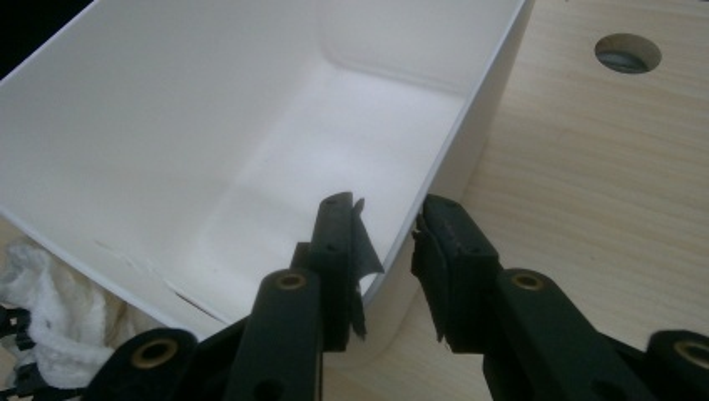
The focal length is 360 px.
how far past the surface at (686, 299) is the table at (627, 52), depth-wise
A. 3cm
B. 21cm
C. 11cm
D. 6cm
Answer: C. 11cm
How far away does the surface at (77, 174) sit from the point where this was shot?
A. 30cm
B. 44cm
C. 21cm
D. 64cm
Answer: C. 21cm
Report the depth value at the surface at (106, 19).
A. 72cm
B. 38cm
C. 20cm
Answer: C. 20cm
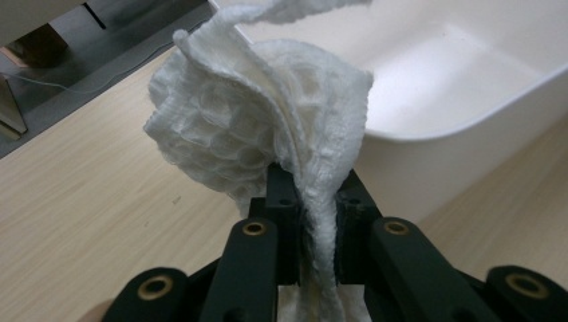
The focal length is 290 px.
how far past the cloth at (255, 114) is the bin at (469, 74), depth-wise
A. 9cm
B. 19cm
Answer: B. 19cm
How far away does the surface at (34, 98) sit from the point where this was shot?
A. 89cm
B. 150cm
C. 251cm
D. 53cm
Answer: B. 150cm
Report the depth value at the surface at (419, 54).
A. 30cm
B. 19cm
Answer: A. 30cm
